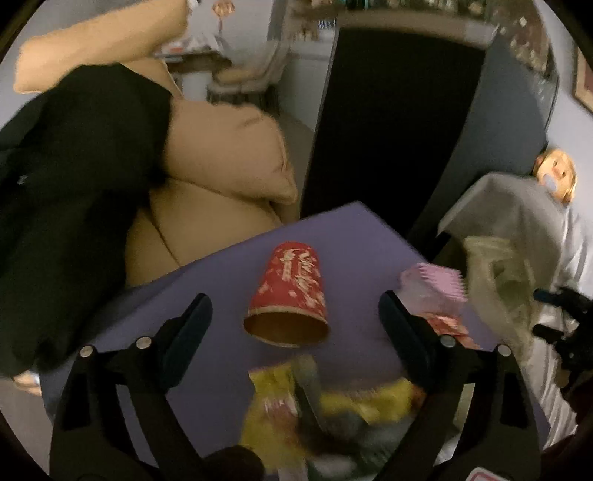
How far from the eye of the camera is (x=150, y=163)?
30.8 centimetres

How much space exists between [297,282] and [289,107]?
2752 millimetres

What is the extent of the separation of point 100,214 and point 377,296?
339 millimetres

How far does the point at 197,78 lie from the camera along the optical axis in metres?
1.76

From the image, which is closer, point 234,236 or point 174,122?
point 234,236

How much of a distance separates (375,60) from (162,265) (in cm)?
57.4

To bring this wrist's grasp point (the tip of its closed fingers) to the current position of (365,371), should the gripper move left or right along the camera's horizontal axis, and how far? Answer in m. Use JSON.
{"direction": "right", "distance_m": 0.068}

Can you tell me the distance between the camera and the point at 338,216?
0.33 metres

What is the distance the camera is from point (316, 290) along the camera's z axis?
0.18m

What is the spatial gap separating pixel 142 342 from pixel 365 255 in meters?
0.27

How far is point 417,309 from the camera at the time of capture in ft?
0.67

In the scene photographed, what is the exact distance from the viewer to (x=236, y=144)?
0.32 metres

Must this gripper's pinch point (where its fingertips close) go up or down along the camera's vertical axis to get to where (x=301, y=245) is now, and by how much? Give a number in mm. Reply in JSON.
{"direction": "up", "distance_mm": 26}

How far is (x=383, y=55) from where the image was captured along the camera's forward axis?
0.35 meters

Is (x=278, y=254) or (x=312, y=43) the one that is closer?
(x=278, y=254)

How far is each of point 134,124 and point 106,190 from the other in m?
0.15

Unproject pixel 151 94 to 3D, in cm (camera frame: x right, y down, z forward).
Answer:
(-29.1, -29.0, 32.6)

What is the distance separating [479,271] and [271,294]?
0.28 metres

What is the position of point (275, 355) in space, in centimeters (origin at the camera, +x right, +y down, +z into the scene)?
(-1.7, 10.8, 18.6)

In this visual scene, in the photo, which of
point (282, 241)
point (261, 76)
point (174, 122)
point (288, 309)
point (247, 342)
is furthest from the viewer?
point (261, 76)

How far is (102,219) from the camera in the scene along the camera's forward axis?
195 millimetres

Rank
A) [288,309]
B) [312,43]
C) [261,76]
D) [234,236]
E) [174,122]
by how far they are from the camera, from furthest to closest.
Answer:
[312,43]
[261,76]
[174,122]
[234,236]
[288,309]

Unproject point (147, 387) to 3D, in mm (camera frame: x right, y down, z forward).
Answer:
(-45, 46, 47)

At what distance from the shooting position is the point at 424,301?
20.3cm

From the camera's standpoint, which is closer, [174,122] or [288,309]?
[288,309]

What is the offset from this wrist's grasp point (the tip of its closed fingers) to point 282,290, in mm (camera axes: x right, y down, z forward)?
(-8, 6, 36)

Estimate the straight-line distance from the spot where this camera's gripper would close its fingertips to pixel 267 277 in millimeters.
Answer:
62
